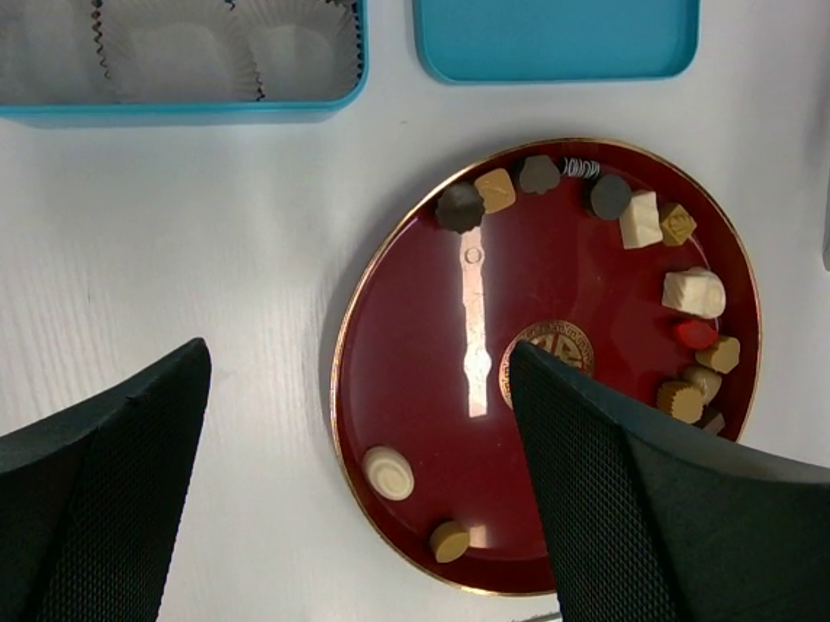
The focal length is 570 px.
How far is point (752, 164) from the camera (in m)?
0.395
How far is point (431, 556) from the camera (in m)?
0.369
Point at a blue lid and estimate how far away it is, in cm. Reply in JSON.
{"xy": [512, 5], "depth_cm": 33.9}
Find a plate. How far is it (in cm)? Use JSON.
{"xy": [446, 300], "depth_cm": 35.5}
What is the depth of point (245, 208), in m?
0.324
